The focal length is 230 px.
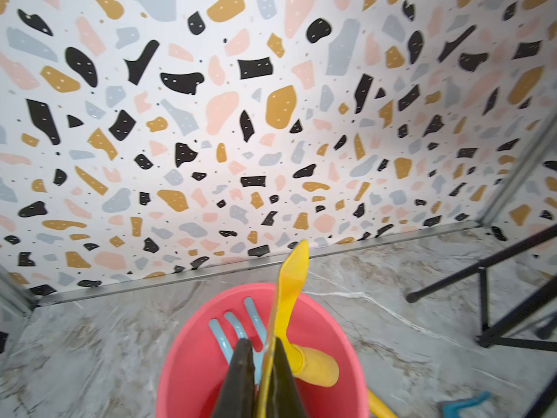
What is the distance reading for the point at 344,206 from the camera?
56.9 centimetres

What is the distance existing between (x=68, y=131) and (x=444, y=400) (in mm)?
692

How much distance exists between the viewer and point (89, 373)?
14.71 inches

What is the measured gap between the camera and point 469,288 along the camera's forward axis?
1.760ft

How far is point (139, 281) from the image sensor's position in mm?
515

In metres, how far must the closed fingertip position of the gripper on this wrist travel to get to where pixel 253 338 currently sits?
0.280

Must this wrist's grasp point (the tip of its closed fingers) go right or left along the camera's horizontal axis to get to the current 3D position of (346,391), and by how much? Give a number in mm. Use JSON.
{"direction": "right", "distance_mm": 78}

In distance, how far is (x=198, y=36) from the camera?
310 mm

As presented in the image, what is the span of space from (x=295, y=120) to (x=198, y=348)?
35.8 cm

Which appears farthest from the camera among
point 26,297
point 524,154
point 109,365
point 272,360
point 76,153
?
point 524,154

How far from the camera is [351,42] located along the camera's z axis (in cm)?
36.9

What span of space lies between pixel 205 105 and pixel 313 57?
0.178 metres

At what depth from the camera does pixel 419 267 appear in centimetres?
57.4

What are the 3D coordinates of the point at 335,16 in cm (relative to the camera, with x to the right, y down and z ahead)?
(7.8, -25.1, 34.4)

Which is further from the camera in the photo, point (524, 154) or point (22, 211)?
point (524, 154)

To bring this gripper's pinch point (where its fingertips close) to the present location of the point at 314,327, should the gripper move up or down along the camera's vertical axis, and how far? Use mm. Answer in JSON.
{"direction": "down", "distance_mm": 87}

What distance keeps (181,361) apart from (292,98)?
38.2 cm

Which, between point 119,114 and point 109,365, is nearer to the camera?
point 119,114

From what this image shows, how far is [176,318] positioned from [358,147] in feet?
1.593

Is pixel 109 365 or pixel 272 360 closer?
pixel 272 360

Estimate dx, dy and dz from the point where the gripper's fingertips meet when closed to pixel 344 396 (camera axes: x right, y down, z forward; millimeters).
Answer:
(77, 133, 155)

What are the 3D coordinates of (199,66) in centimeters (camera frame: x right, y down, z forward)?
(-11.2, -18.7, 32.9)

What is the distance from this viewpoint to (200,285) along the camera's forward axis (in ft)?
1.681

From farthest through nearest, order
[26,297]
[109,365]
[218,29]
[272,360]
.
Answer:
[26,297] > [109,365] > [218,29] > [272,360]

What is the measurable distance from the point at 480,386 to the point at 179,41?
2.196 ft

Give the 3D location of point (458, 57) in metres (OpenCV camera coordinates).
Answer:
(0.302, -0.239, 0.431)

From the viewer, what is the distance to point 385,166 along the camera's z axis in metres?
0.531
